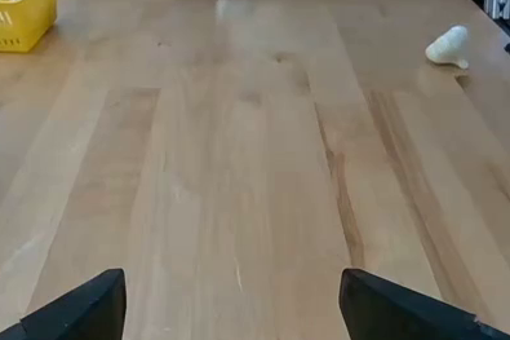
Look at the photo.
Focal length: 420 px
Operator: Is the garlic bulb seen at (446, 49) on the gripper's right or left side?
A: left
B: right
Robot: B: right
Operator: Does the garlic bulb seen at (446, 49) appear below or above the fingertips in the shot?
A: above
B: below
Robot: A: above
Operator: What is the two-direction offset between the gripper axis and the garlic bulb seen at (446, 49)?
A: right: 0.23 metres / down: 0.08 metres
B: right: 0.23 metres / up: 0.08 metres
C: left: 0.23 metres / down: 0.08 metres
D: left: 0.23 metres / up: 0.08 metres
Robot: B: right: 0.23 metres / up: 0.08 metres
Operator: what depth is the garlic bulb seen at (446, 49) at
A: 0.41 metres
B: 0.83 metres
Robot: A: 0.41 metres
